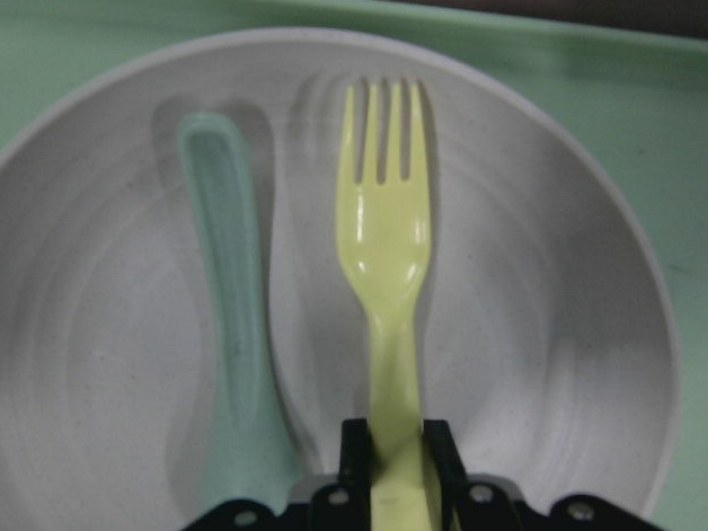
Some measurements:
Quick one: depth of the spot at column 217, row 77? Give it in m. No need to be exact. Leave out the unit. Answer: 0.12
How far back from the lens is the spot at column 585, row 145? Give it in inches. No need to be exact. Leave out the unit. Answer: 6
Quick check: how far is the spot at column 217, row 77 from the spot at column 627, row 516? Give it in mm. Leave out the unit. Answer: 130
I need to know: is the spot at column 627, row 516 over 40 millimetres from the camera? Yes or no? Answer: Yes
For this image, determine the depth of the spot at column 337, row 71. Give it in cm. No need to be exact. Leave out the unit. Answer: 13
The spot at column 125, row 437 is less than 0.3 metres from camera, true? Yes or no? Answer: Yes
